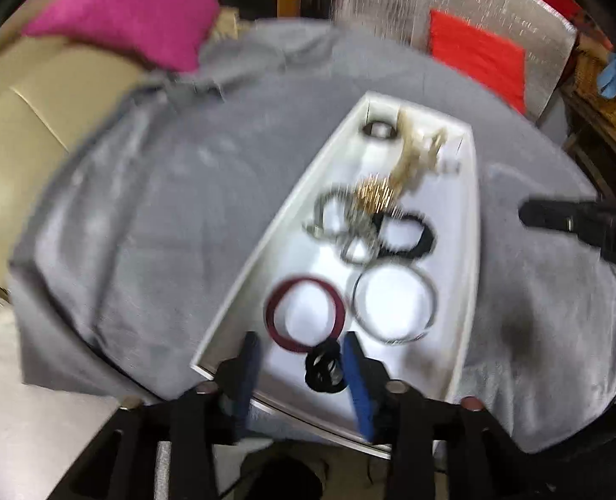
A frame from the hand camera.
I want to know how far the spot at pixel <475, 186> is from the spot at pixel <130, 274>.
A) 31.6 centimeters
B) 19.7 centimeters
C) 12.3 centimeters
A
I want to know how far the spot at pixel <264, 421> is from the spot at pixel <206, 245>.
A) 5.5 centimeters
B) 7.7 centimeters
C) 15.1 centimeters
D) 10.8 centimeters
C
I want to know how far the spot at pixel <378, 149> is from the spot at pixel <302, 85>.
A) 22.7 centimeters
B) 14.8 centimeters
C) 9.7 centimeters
A
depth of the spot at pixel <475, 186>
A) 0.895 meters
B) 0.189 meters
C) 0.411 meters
B
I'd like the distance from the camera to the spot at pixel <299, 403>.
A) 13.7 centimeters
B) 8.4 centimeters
A
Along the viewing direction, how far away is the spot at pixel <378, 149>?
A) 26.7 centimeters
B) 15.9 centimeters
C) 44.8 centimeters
A
